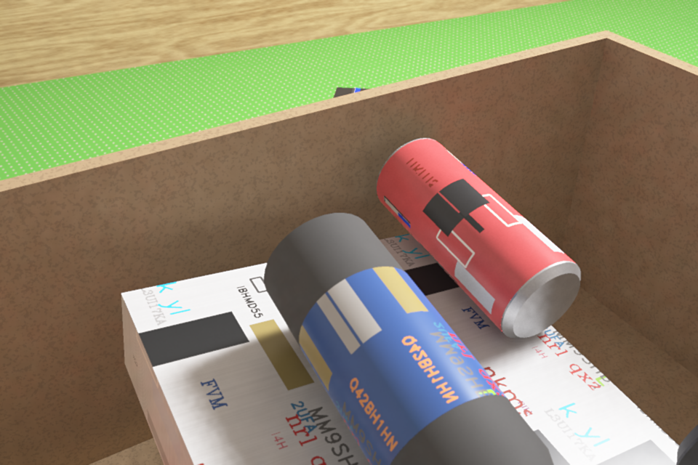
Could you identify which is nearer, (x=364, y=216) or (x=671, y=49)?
(x=364, y=216)

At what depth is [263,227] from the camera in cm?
44.5

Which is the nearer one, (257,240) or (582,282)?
(257,240)

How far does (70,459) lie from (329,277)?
0.27m

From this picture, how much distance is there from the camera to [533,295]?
0.36 meters

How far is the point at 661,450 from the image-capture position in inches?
13.15

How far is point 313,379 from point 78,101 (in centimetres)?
309.2

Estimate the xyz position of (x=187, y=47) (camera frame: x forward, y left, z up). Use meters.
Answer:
(3.476, 0.800, 0.915)

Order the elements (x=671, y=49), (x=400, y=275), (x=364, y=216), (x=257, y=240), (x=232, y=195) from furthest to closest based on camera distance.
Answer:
(x=671, y=49), (x=364, y=216), (x=257, y=240), (x=232, y=195), (x=400, y=275)

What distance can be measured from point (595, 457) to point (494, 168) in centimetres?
25.1

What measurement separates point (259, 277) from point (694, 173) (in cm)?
30.6

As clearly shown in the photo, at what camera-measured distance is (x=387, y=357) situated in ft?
0.90

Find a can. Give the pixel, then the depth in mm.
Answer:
(478,239), 378 mm

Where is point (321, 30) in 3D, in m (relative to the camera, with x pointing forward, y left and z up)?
(3.694, 0.147, 1.065)

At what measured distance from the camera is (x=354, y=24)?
147.58 inches

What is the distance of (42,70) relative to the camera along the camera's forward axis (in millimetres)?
3276

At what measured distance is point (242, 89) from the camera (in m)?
3.21

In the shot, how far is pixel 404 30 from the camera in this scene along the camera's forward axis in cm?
380.5
